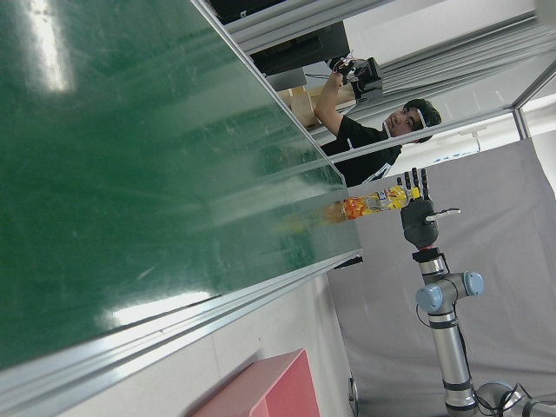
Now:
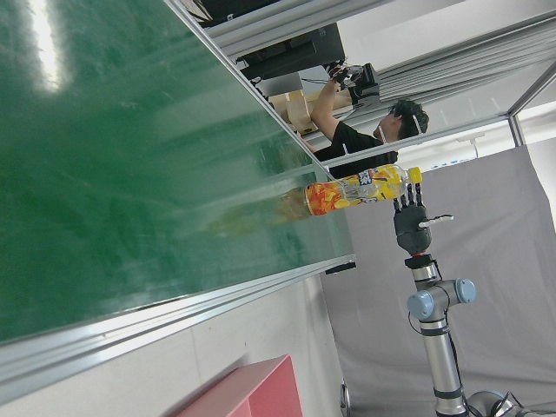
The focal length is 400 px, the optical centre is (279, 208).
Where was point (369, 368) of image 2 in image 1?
[377, 362]
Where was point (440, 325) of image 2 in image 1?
[448, 318]
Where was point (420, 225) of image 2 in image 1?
[427, 219]
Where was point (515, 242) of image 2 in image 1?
[521, 235]
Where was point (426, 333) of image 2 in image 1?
[435, 326]
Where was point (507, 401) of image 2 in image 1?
[516, 393]
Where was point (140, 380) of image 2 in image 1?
[164, 375]
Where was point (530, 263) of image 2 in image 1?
[536, 255]
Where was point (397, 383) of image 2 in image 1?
[404, 376]
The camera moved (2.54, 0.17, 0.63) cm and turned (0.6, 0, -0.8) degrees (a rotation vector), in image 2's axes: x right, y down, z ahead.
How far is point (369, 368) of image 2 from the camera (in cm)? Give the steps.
In image 1: (377, 362)
Lens distortion: small
With the camera's turn undone = (377, 362) rotated by (-0.6, 0, 0.8) degrees = (375, 368)
Shift in x = 375 - 369 = 6 px, too small to triangulate
Depth ≈ 165.6 cm
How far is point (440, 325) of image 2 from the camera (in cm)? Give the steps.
In image 1: (448, 318)
Lens distortion: small
With the camera's turn undone = (448, 318) rotated by (-0.6, 0, 0.8) degrees = (447, 325)
Shift in x = 447 - 440 = 7 px, too small to triangulate
Depth ≈ 116.9 cm
